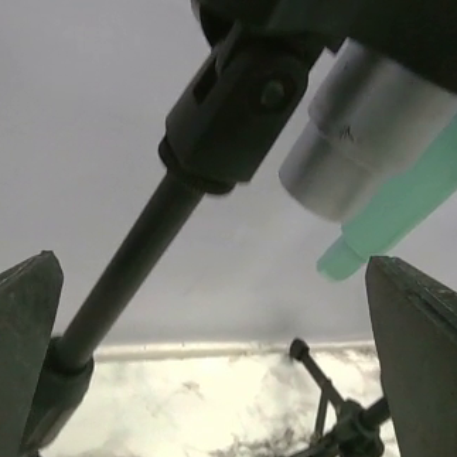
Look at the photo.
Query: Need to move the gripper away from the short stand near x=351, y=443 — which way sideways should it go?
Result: left
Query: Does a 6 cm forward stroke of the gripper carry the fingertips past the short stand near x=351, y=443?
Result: Yes.
